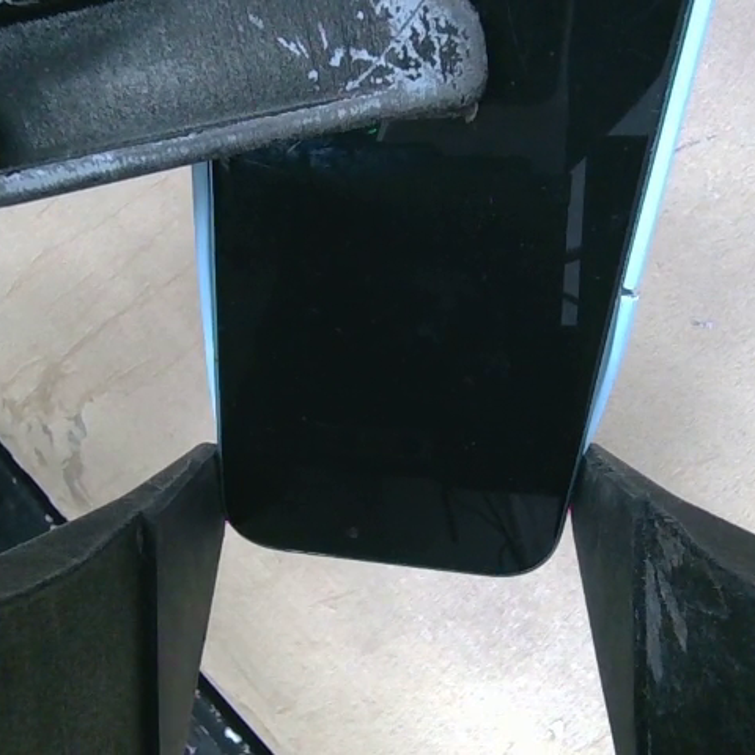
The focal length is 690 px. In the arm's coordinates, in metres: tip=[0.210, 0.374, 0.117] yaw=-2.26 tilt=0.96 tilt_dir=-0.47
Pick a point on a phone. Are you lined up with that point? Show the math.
Phone: pixel (395, 315)
Spot straight below the gripper: (400, 458)
Gap right in the picture: about 0.010 m
Gap up in the picture: about 0.027 m
Picture right, in the arm's axes = (cos(yaw), sin(yaw)) = (cos(-2.26), sin(-2.26)) = (-0.636, -0.772)
Picture up, in the arm's axes = (-sin(yaw), cos(yaw)) = (0.772, -0.636)
Move = gap right * picture right + gap up * picture up = 0.010 * (-0.636, -0.772) + 0.027 * (0.772, -0.636) = (0.014, -0.025) m
New position = tip + move = (0.210, 0.374) + (0.014, -0.025) = (0.224, 0.349) m
Distance to move = sqrt(0.014^2 + (-0.025)^2) = 0.029 m
Lined up (within 0.02 m)? 0.029 >= 0.02, so no
